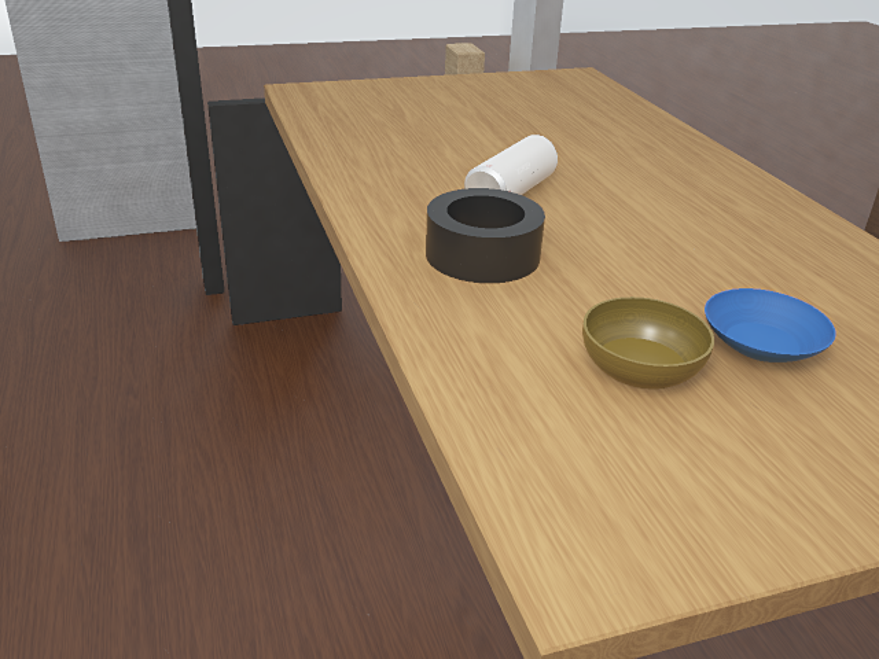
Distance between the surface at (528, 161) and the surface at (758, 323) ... 327 mm
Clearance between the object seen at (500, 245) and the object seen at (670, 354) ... 115 mm
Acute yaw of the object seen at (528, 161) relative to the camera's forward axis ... 31°
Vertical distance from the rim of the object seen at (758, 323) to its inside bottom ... 22 mm
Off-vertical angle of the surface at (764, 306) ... 46°
